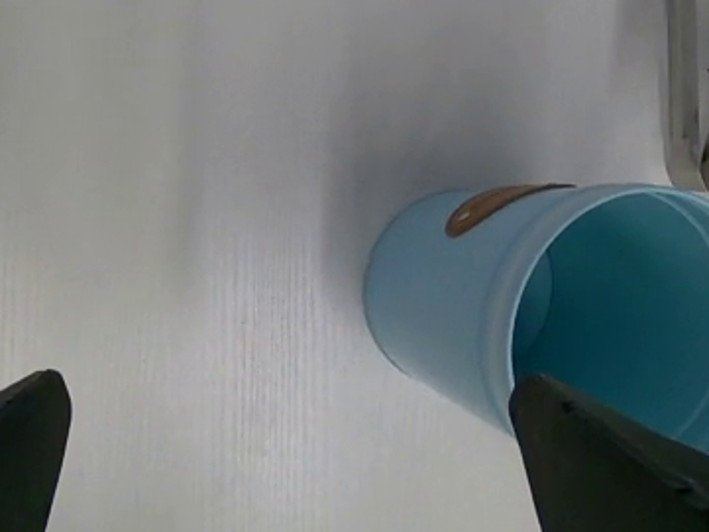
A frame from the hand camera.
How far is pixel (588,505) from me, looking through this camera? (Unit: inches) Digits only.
4.6
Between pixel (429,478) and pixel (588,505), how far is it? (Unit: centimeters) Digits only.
31.1
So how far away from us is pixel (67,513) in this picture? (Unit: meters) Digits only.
0.364
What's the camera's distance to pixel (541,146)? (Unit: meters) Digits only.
0.419
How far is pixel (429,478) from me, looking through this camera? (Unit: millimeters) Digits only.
418
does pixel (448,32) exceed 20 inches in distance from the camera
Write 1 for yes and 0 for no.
0
